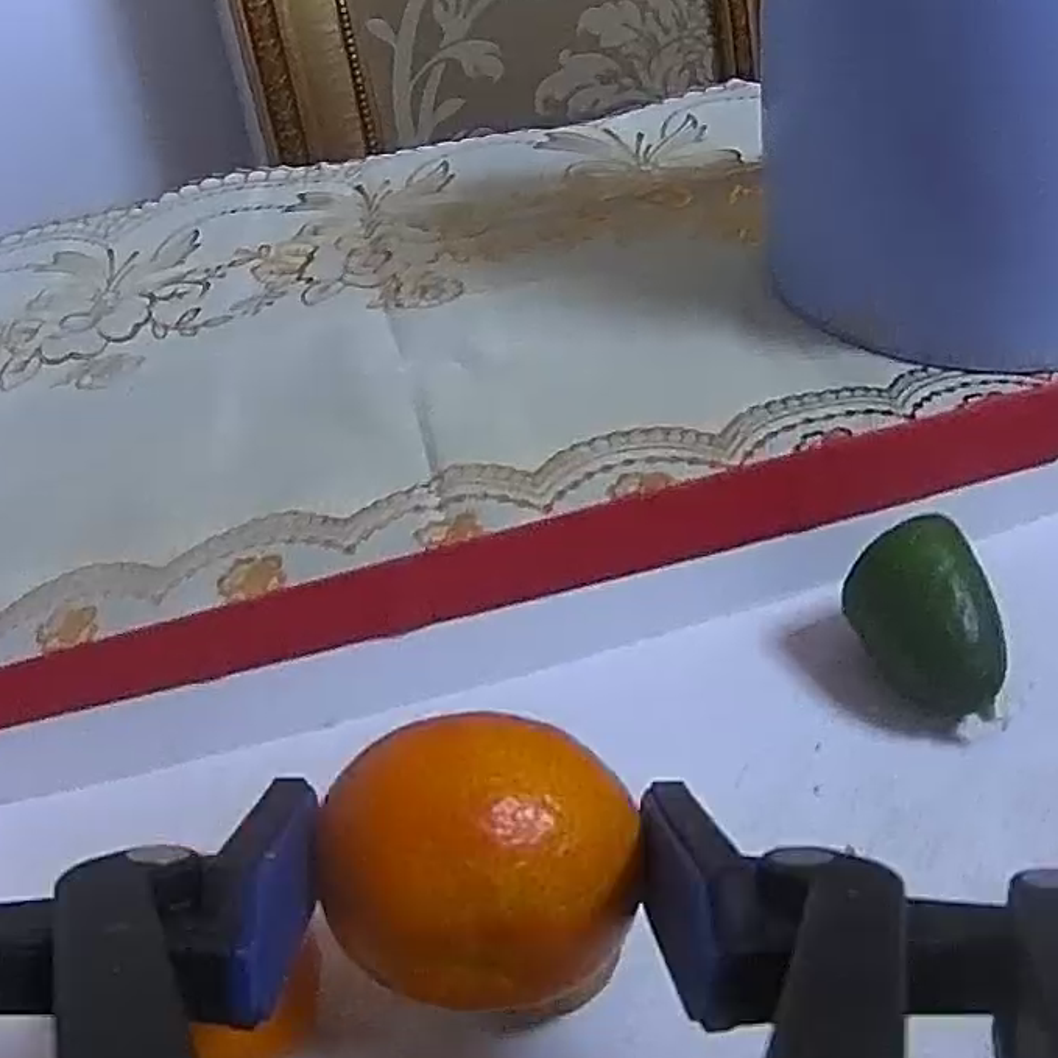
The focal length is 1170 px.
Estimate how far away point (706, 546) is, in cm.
25.0
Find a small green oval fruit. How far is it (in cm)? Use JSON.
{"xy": [918, 600], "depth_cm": 21.7}
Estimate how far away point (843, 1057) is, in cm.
6.9
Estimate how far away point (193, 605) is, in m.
0.298
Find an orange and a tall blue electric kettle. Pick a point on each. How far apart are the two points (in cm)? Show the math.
Orange: pixel (477, 846), depth ~ 13.1 cm
Tall blue electric kettle: pixel (996, 130), depth ~ 28.6 cm
Gap across the image ~ 20.4 cm
Depth gap = 28.6 - 13.1 = 15.5 cm
Total distance = sqrt(gap across the image**2 + depth gap**2) = sqrt(20.4**2 + 15.5**2) = 25.6 cm
